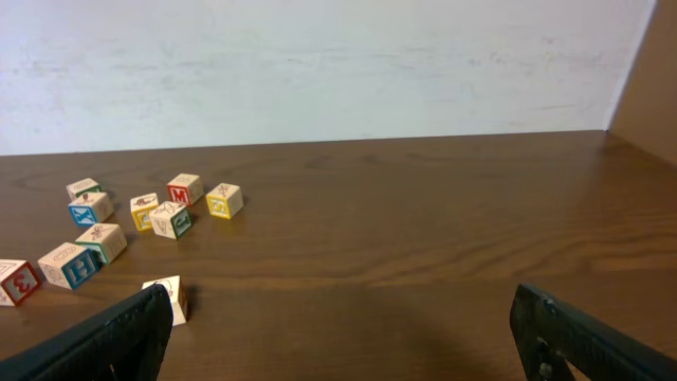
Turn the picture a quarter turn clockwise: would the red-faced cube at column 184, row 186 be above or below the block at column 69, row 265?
below
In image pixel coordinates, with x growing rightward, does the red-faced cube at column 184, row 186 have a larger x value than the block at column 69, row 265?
yes
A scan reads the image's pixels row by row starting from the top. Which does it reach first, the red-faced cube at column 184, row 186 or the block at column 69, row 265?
the red-faced cube
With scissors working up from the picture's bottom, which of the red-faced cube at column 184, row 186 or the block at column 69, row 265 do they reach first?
the block
